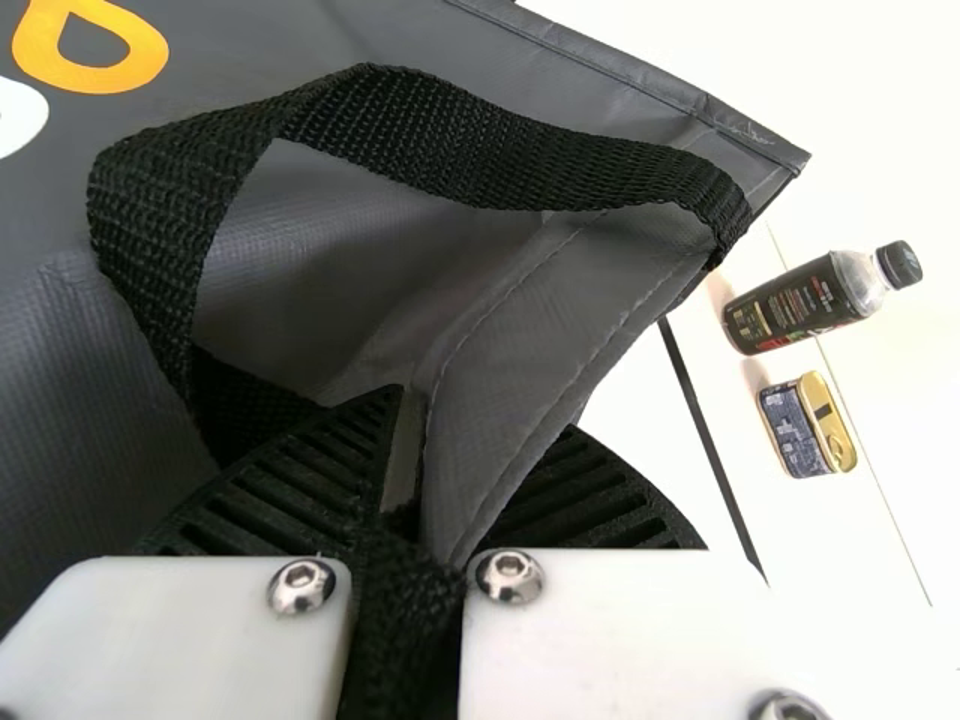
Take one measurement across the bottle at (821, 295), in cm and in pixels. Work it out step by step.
Physical size ≈ 6.9 cm
Edges: (807, 262), (835, 325)
Size in the image = √((835 − 807)² + (325 − 262)²) = 69 px
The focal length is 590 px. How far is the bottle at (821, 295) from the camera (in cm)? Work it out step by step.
Distance from the camera = focal length × physical size / size in the image = 590 × 6.9 / 69 = 59.0 cm
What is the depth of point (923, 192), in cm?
62.7
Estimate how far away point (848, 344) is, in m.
0.70
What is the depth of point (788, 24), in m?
0.54
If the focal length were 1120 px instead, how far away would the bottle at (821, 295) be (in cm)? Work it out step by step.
Distance from the camera = focal length × physical size / size in the image = 1120 × 6.9 / 69 = 112.0 cm
